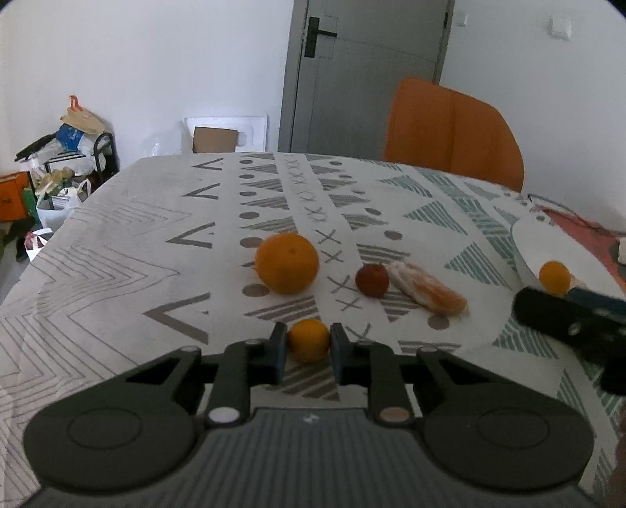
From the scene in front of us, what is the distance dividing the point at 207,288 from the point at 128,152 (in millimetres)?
1698

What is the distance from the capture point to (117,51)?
3.265ft

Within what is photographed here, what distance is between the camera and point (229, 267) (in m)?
0.208

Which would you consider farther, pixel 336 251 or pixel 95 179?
pixel 95 179

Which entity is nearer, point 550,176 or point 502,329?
point 502,329

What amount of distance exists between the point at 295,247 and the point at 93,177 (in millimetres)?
1643

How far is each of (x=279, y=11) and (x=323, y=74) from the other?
0.428 meters

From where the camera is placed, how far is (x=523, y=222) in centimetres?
26.7

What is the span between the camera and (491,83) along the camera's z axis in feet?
3.161

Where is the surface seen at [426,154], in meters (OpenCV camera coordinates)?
(0.286, -0.261, 0.643)

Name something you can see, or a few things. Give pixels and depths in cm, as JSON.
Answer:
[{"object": "small orange fruit", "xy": [308, 339], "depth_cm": 13.3}, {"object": "small red fruit", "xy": [372, 279], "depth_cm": 20.1}, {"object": "grey door", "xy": [367, 74], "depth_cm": 132.2}, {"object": "orange chair", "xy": [454, 132], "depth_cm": 66.9}]

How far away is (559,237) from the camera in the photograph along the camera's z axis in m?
0.271

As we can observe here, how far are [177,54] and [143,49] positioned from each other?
0.677 feet

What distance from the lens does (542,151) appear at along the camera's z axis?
2.537 feet

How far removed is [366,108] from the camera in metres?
1.447

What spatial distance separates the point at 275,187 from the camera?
0.316m

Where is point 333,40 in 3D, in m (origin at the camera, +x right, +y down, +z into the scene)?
(0.122, -1.139, 1.182)

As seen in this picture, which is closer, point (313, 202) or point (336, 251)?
point (336, 251)
